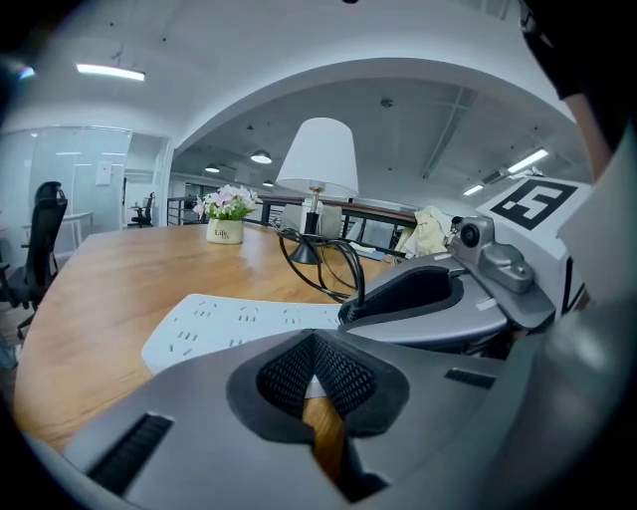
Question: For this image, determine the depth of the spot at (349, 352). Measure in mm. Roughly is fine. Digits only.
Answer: 71

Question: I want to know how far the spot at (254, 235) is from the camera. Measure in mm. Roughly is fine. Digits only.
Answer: 651

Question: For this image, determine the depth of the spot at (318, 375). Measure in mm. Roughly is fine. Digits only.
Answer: 91

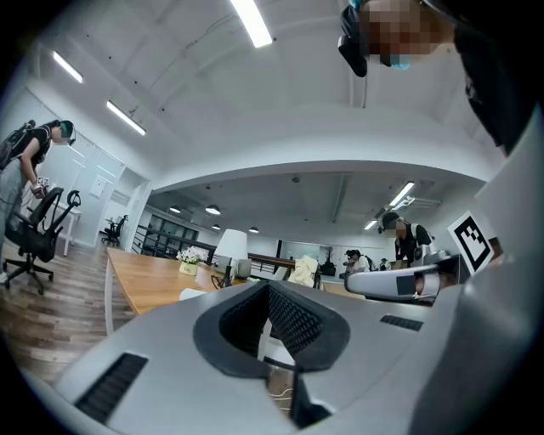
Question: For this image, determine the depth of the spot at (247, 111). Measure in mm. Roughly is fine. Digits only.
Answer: 2135

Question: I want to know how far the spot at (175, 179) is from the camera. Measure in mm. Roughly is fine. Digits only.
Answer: 2637

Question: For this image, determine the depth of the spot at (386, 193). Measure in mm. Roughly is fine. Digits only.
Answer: 3231

